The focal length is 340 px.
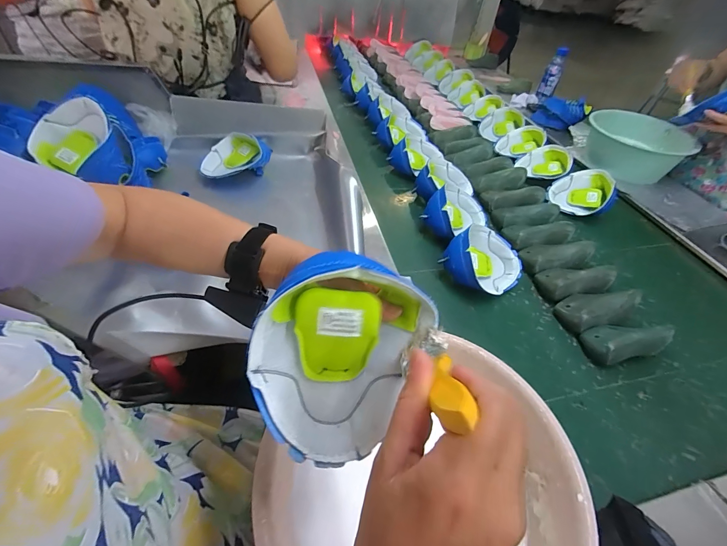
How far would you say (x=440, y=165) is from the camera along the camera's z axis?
93.7 cm

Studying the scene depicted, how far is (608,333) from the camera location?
625 mm

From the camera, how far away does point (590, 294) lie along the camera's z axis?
69.1 centimetres

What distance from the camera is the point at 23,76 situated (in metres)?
0.79

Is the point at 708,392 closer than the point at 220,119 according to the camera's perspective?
Yes

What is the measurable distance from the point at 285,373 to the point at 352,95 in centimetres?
133.3

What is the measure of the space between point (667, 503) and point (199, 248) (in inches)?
25.83

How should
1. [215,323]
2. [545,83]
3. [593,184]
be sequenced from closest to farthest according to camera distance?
[215,323] → [593,184] → [545,83]

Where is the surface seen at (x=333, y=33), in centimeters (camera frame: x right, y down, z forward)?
(-15.8, -128.3, 182.9)

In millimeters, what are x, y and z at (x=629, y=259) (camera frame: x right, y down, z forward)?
(665, -33, 837)

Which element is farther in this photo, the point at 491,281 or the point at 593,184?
the point at 593,184

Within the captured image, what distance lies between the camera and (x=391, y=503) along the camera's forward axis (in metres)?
0.15

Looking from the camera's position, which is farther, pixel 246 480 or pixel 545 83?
pixel 545 83

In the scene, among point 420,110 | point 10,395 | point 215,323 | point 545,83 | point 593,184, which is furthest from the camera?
point 545,83

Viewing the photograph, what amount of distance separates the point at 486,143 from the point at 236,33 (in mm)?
786

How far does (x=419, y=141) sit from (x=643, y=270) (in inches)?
26.96

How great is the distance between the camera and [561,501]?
1.110ft

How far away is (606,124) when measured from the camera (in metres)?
1.20

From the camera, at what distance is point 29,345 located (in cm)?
20.5

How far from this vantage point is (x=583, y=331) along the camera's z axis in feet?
2.10

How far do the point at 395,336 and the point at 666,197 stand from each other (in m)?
1.19

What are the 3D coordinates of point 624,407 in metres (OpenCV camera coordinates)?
(0.432, 0.222, 0.558)

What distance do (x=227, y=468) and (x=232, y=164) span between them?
65.9 cm
